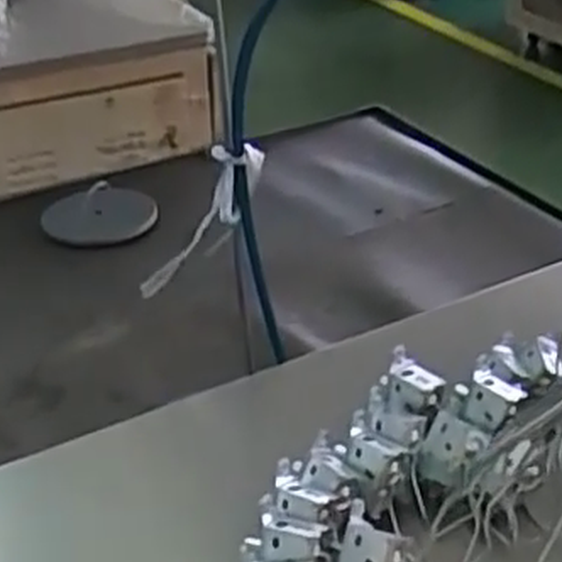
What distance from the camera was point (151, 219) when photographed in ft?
4.367

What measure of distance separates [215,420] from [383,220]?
0.667m

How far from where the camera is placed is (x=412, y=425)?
24.99 inches

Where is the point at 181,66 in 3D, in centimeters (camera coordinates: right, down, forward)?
(-14.7, -31.9, 148.7)

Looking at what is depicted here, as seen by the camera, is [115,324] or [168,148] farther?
[168,148]

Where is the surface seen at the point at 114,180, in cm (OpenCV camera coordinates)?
(-23.5, -14.0, 139.3)

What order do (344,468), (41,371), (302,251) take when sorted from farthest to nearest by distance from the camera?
(302,251) → (41,371) → (344,468)

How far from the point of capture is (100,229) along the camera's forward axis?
128.7 centimetres

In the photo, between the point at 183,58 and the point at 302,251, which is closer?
the point at 302,251

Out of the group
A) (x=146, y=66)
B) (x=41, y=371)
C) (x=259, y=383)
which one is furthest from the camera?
(x=146, y=66)

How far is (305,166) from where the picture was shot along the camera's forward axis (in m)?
1.427

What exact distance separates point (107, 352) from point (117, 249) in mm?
216

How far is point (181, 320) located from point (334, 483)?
1.839 ft

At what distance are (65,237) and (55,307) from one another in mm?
145

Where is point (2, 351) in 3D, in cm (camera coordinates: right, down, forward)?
(-31.2, 8.1, 109.2)

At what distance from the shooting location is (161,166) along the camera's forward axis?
4.760ft

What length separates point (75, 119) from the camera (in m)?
1.381

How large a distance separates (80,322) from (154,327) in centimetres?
8.6

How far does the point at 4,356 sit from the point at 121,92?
0.480 m

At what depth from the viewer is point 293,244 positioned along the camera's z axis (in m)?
1.262

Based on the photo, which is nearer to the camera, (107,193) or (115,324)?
(115,324)

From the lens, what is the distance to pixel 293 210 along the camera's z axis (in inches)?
51.34

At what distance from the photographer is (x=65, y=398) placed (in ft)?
3.224
